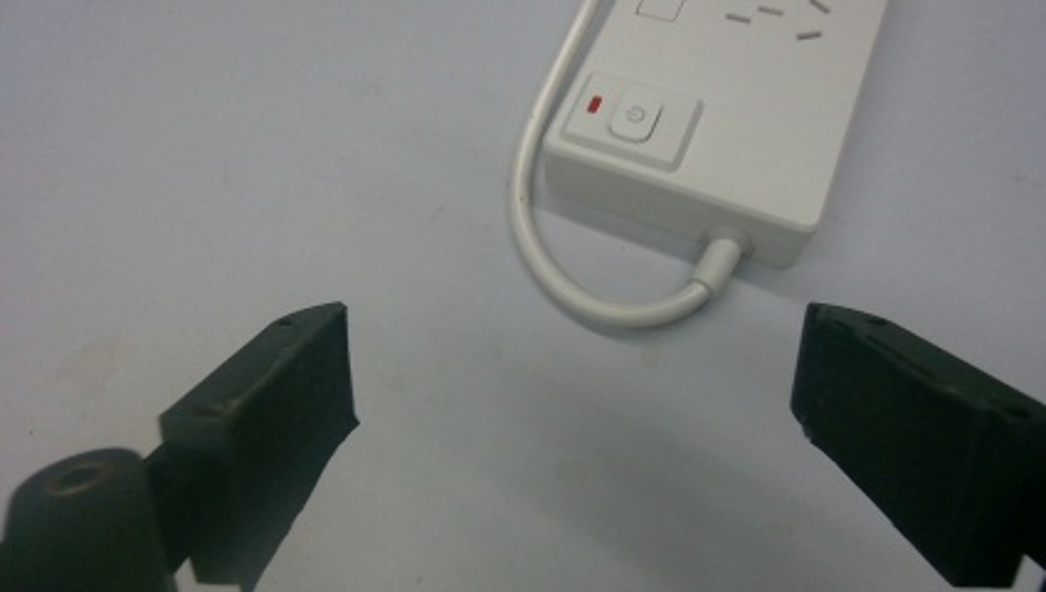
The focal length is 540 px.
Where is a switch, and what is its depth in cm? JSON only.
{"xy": [637, 114], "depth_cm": 16.6}
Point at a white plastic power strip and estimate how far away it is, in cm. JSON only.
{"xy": [694, 136], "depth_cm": 16.3}
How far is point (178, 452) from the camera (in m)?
0.062
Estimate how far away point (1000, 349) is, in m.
0.155
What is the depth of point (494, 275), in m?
0.182
